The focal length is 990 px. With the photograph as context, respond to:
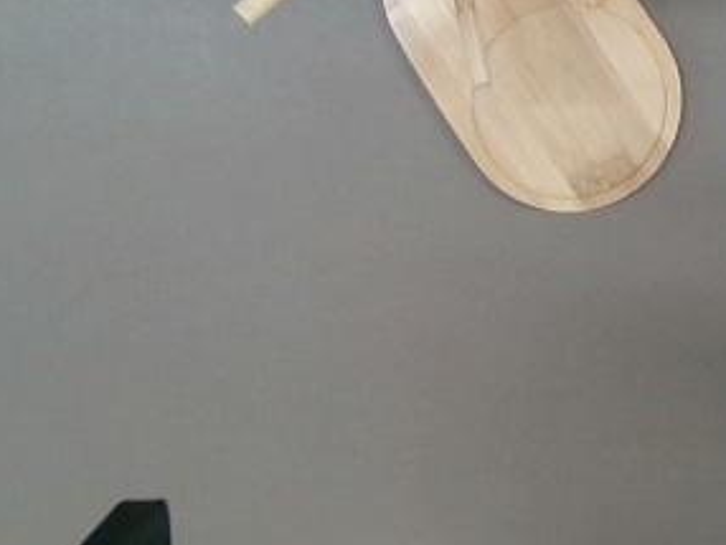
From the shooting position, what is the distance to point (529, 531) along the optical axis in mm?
656

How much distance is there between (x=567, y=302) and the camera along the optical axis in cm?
62.1

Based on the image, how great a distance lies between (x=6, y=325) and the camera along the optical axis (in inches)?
26.68

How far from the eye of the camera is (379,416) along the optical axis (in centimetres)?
65.4

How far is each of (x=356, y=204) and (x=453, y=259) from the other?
0.230 ft

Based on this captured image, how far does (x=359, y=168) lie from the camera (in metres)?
0.624

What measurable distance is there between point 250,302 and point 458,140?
0.555 feet

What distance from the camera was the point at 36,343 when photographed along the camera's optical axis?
0.677 m

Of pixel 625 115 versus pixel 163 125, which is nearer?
pixel 625 115

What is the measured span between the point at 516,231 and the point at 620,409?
135 millimetres

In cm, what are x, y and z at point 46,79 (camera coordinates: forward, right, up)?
(64.1, -19.4, 12.1)

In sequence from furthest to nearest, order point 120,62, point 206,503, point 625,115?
point 206,503
point 120,62
point 625,115

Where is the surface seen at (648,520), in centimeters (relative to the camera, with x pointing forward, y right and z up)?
(64.2, 18.8, -16.4)

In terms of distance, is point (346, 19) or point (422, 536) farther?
point (422, 536)

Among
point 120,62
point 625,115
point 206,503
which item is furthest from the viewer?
point 206,503

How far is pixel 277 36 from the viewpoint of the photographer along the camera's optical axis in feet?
2.016

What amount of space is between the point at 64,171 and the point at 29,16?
0.098 metres

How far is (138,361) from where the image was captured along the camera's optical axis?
0.670 metres

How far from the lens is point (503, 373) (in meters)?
0.636

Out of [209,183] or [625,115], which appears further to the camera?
[209,183]

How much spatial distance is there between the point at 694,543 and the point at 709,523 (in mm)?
17

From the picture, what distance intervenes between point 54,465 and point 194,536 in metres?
0.102

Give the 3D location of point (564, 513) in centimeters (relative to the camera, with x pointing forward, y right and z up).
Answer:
(65.0, 13.4, -15.9)
